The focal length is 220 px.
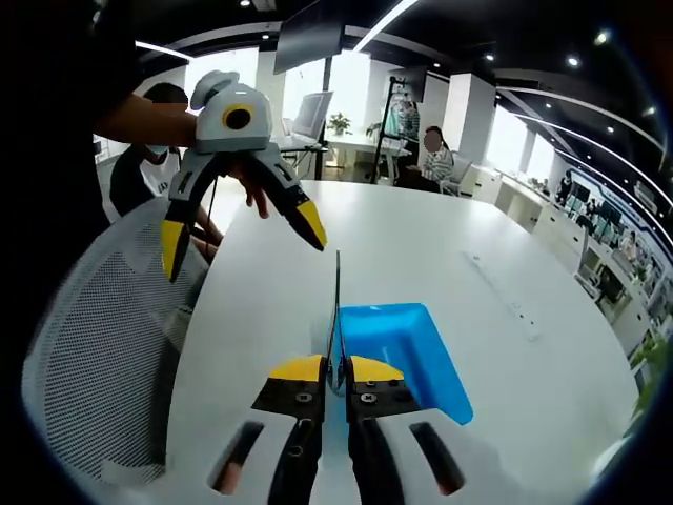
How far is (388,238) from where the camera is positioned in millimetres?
511

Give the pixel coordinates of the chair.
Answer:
[106, 348]

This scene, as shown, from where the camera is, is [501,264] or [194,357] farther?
[501,264]

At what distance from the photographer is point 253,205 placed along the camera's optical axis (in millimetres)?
579

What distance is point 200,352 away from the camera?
22.5cm

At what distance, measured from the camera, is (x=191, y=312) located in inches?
11.50

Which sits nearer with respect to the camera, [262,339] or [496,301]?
[262,339]

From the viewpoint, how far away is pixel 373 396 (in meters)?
0.070

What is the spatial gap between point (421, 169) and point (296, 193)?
234.8 centimetres

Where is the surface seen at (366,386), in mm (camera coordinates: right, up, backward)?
(11, -51, -77)

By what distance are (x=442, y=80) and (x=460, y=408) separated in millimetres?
5189

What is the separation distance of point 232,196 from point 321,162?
1936mm

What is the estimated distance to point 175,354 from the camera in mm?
230

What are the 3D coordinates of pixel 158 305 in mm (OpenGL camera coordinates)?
(-250, -66, -230)

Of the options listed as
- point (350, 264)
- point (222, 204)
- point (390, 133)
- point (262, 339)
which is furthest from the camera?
point (222, 204)

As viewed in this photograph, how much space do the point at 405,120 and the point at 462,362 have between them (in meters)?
2.091

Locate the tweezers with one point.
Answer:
(337, 305)

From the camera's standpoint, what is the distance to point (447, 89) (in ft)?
10.352

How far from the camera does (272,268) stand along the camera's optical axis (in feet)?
1.238
